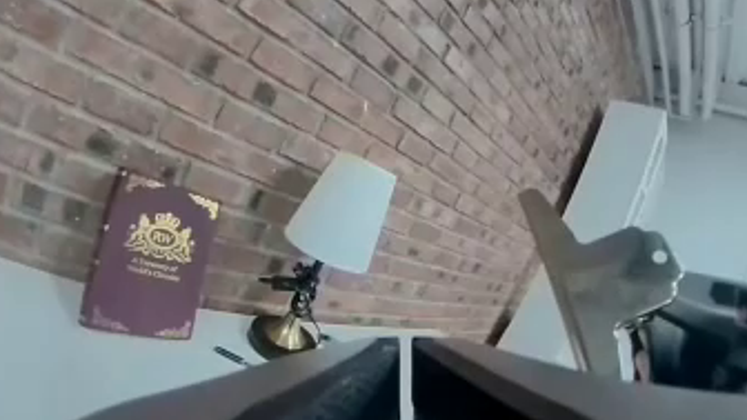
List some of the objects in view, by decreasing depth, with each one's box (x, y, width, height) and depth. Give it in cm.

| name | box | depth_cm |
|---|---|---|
| white cabinet | [498, 100, 169, 267] | 124.8 |
| table lamp | [249, 151, 147, 209] | 51.4 |
| maroon hardcover book | [80, 169, 140, 171] | 40.2 |

